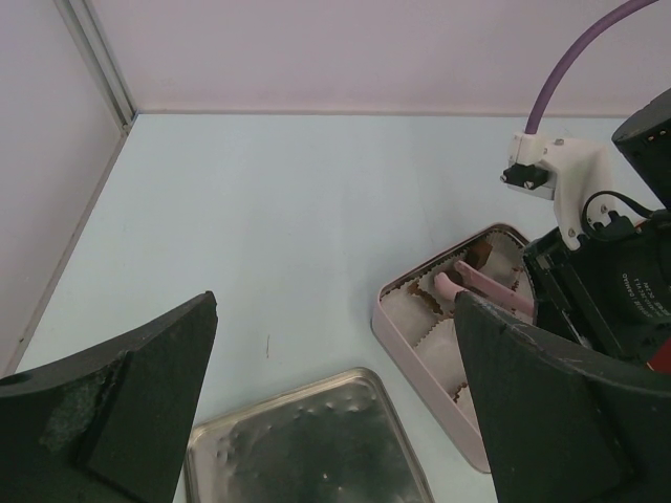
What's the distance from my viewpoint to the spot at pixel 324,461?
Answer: Somewhere near 344 millimetres.
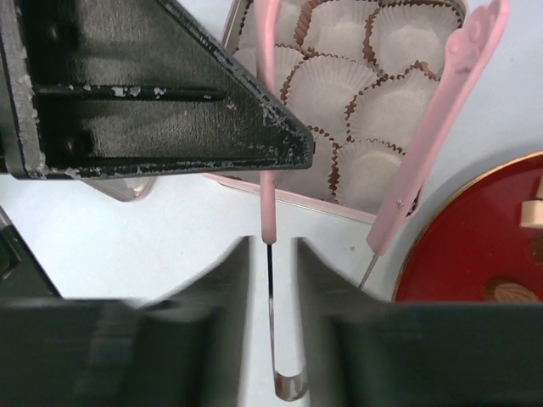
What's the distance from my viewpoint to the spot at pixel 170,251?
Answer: Somewhere near 314 millimetres.
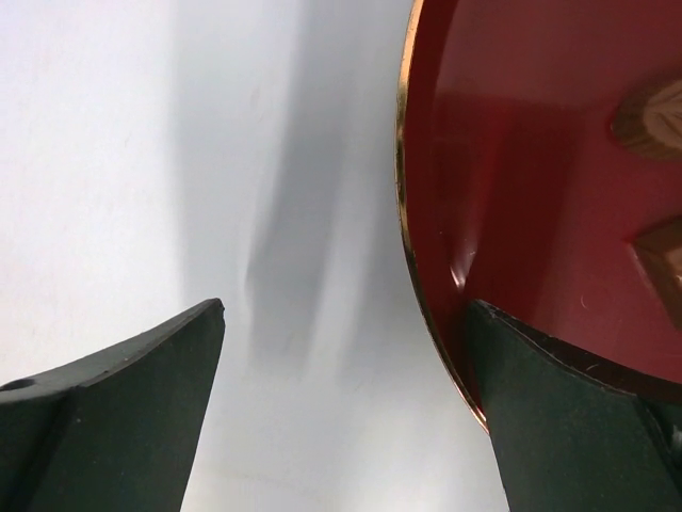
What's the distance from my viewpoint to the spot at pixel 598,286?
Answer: Somewhere near 139 millimetres.
